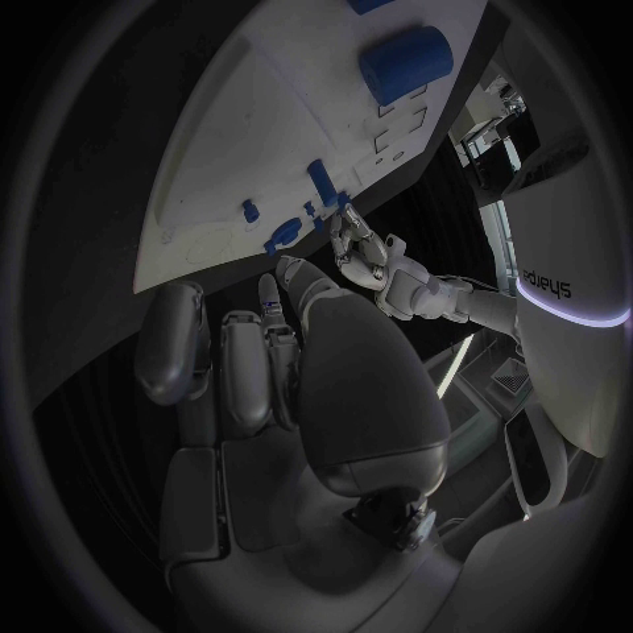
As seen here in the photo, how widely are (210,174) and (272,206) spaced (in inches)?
3.95

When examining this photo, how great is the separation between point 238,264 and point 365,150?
0.28m

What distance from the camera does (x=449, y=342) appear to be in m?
1.20

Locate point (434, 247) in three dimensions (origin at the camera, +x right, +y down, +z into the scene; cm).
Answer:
(93.9, -42.1, 114.0)

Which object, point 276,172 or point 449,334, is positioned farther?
point 449,334

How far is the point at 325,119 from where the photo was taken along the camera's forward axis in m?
0.12

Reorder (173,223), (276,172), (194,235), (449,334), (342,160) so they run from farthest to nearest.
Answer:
(449,334), (342,160), (194,235), (276,172), (173,223)

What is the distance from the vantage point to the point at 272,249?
32.1cm

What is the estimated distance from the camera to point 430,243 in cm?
114.3

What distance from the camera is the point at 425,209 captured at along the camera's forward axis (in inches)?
43.54

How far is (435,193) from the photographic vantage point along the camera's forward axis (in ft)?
3.48

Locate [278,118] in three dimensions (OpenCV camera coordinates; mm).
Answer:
(-21, -97, 81)

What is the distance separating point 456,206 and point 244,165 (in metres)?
1.62

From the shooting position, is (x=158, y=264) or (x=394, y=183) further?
(x=394, y=183)

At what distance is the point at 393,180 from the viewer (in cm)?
41.3

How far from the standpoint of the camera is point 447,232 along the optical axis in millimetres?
1090

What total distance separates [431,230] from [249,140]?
1.48 metres

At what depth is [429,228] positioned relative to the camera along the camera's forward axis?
1.13 metres

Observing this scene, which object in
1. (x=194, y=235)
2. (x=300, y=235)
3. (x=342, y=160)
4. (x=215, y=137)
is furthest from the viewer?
(x=300, y=235)

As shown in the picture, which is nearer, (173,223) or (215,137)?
(215,137)

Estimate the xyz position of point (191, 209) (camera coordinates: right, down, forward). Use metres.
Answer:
(-0.087, -0.061, 0.101)

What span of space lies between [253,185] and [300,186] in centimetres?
6.5

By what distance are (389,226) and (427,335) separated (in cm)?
75.0
